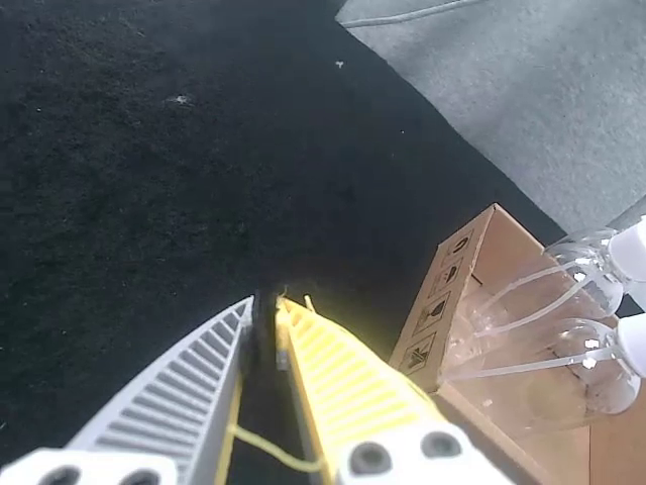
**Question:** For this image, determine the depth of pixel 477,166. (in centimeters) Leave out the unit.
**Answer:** 42.4

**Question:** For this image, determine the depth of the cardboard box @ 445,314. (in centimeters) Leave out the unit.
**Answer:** 23.1

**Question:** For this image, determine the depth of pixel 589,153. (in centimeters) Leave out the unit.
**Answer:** 43.8

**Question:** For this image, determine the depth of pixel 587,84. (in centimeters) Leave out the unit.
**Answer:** 42.5

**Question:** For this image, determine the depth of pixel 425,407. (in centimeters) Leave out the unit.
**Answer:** 9.2

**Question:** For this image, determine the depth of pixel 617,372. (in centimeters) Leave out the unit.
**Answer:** 18.0

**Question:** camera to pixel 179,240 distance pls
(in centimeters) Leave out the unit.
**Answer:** 21.8

